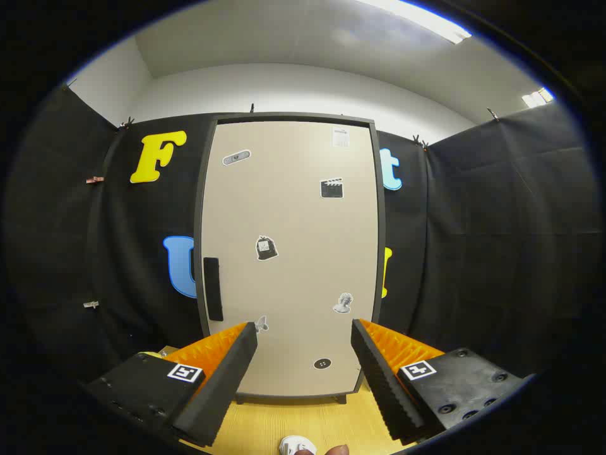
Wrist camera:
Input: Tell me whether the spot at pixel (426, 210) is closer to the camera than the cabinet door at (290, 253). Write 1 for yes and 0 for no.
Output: 0
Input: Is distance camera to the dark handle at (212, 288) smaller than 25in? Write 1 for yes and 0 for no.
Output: 1
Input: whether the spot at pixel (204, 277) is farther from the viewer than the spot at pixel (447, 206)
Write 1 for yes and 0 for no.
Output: 0
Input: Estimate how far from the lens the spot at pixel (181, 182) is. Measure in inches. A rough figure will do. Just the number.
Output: 32
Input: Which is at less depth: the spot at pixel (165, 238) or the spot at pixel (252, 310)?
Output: spot at pixel (252, 310)
